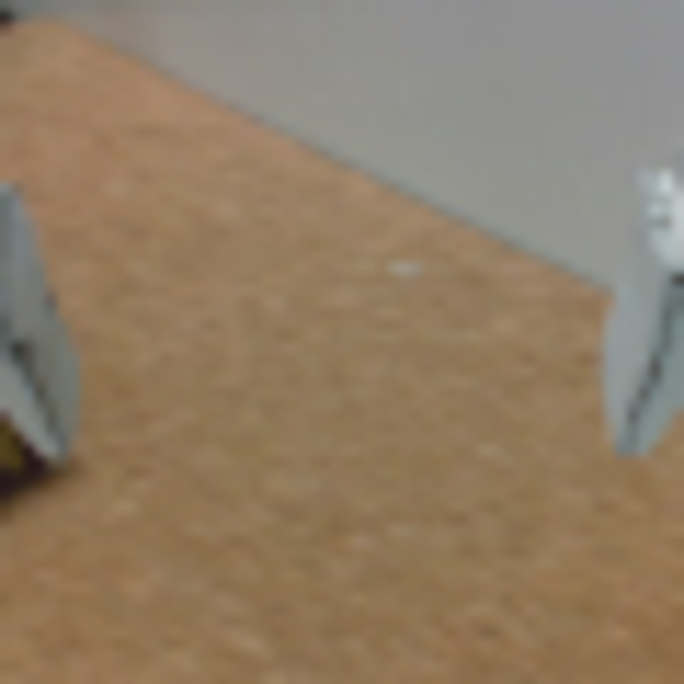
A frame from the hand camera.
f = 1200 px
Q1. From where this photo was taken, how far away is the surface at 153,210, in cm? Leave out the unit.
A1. 46

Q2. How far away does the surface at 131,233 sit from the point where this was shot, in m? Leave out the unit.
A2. 0.45

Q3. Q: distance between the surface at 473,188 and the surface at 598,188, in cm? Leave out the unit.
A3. 5

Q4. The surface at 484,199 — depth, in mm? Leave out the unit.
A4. 427

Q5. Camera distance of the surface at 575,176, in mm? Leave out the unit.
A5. 397

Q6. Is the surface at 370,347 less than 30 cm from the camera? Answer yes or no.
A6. No.

